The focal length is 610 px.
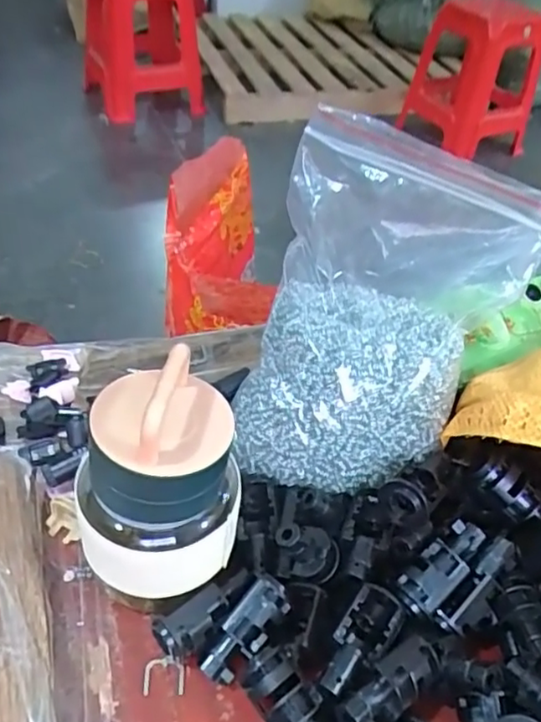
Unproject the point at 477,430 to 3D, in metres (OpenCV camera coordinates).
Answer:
(0.106, 0.036, 0.310)

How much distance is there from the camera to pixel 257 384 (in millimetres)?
345

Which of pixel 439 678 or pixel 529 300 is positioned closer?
pixel 439 678

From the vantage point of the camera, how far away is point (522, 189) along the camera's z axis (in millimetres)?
343

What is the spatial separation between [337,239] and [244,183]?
0.415 meters

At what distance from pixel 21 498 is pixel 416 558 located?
0.703 feet

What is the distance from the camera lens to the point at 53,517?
33.5 cm

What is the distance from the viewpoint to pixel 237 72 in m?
2.711

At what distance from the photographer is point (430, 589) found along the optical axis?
0.285m

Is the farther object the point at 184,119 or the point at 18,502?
the point at 184,119

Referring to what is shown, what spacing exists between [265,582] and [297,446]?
7.2 centimetres

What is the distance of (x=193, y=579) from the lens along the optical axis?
0.287 m

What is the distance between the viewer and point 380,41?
2.448m

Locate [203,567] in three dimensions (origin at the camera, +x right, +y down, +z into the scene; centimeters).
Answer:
(-3.2, 9.8, 28.6)

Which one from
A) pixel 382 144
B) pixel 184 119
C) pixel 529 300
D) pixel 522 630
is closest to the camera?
pixel 522 630

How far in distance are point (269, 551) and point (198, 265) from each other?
0.452m

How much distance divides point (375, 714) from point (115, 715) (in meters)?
0.119

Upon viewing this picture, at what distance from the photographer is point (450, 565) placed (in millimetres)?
293

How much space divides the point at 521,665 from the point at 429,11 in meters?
2.605

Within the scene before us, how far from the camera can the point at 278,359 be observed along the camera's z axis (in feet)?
1.106

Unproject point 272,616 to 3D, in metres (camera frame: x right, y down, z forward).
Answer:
(0.001, 0.123, 0.290)

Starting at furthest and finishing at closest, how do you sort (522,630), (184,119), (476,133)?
(184,119) → (476,133) → (522,630)

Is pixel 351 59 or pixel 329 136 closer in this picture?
pixel 329 136
